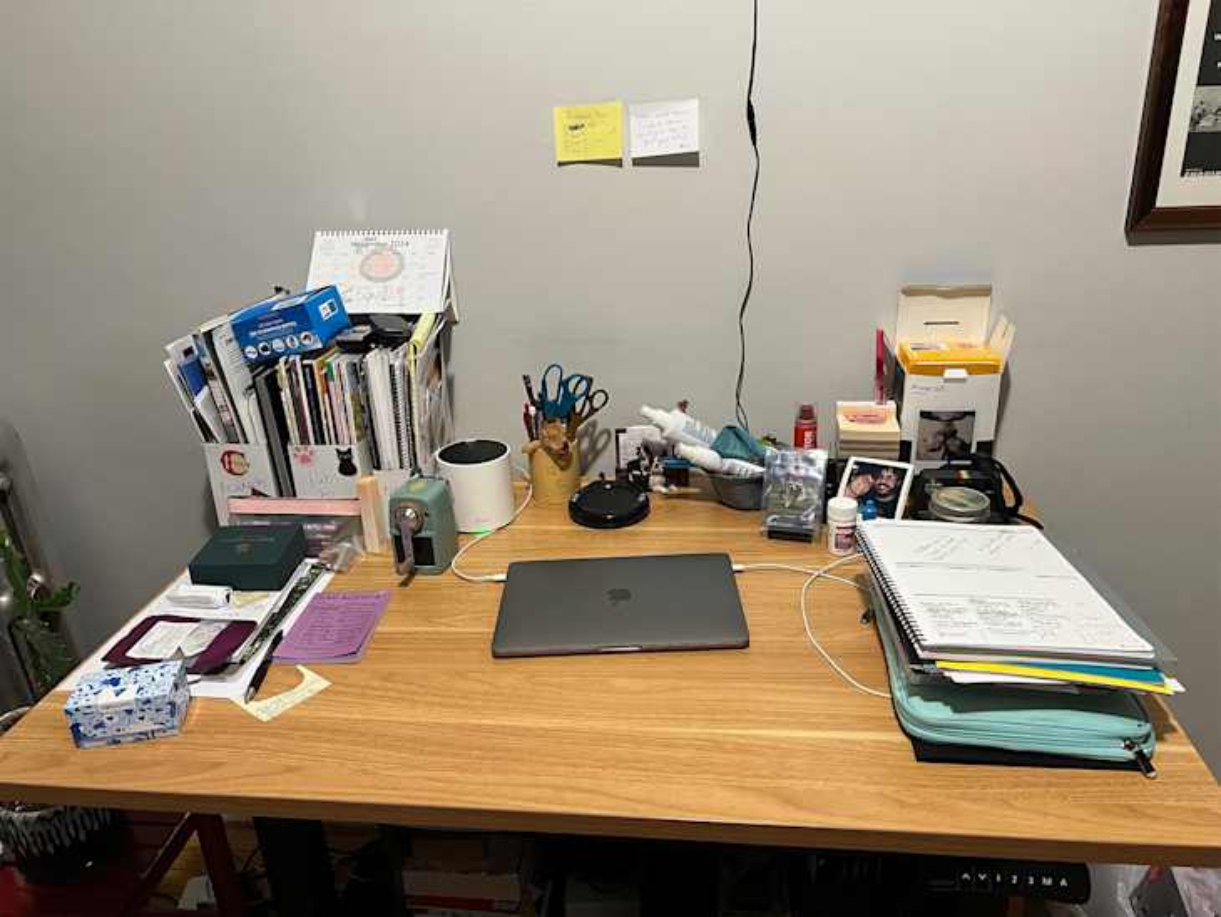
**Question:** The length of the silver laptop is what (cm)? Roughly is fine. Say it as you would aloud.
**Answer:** thirty centimetres

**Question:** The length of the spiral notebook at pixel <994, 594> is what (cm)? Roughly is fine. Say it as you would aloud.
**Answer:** thirty-three centimetres

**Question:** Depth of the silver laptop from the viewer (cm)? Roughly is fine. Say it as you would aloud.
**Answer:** one hundred thirty-nine centimetres

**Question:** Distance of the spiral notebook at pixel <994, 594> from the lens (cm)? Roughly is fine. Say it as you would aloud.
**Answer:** one hundred twenty-two centimetres

